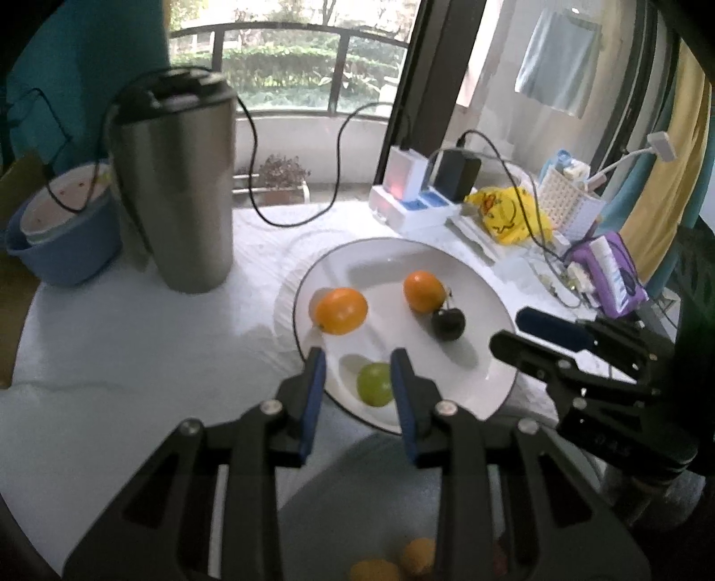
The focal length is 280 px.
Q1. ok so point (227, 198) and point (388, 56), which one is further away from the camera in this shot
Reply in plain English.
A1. When point (227, 198) and point (388, 56) are compared by camera distance, the farther is point (388, 56).

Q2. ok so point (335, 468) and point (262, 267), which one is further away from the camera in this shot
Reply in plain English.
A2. When point (335, 468) and point (262, 267) are compared by camera distance, the farther is point (262, 267).

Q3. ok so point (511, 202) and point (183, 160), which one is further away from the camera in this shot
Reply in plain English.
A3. When point (511, 202) and point (183, 160) are compared by camera distance, the farther is point (511, 202).

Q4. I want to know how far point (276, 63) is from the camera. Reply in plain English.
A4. Along the camera's viewing axis, point (276, 63) is 1.158 metres out.

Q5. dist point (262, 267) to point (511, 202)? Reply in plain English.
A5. Straight-line distance, point (262, 267) to point (511, 202): 0.294 metres.

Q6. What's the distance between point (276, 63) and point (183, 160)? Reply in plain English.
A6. The Euclidean distance from point (276, 63) to point (183, 160) measures 1.665 metres.

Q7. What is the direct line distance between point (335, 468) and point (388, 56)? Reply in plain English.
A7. In the real scene, point (335, 468) and point (388, 56) are separated by 1.959 metres, point to point.

